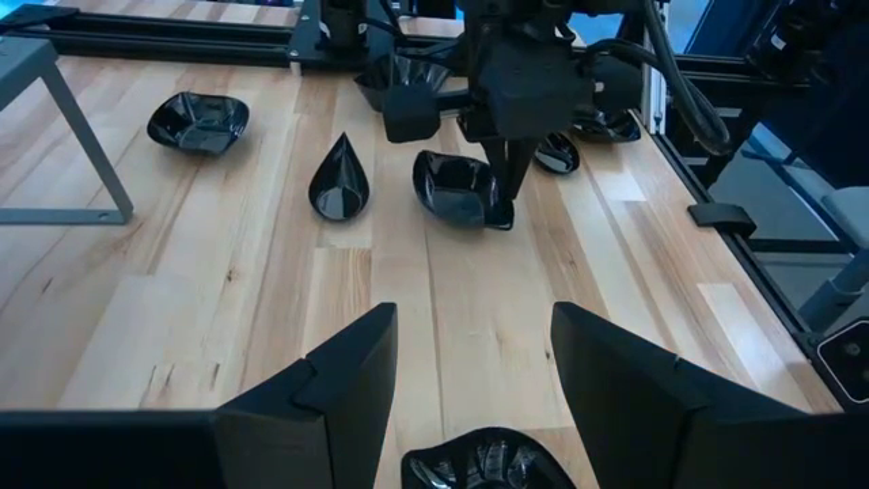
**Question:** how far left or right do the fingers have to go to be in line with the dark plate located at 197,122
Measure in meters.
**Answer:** Left 0.235 m

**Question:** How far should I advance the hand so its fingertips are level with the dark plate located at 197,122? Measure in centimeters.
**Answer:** 32.5 cm

